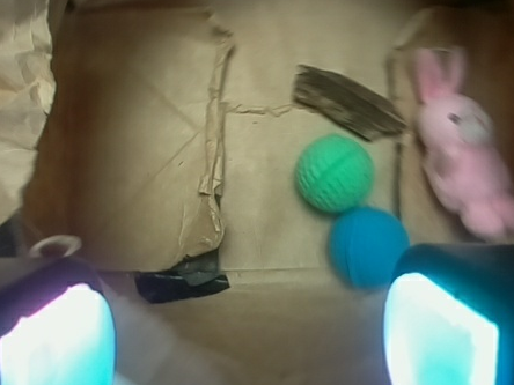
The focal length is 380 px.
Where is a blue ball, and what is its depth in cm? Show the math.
Pixel: (366, 247)
Edges: (345, 282), (383, 211)
Size in pixels = sqrt((383 - 345)^2 + (282 - 211)^2) = 81 px
Actual size ≈ 4.1 cm
Distance from the camera = focal length * actual size / size in pixels = 380 * 4.1 / 81 = 19.2 cm
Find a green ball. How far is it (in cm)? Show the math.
Pixel: (335, 175)
Edges: (306, 203), (362, 147)
Size in pixels = sqrt((362 - 306)^2 + (203 - 147)^2) = 79 px
Actual size ≈ 4.0 cm
Distance from the camera = focal length * actual size / size in pixels = 380 * 4.0 / 79 = 19.2 cm
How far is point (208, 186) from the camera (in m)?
0.21
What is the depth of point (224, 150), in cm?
22.1
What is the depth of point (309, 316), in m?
0.20
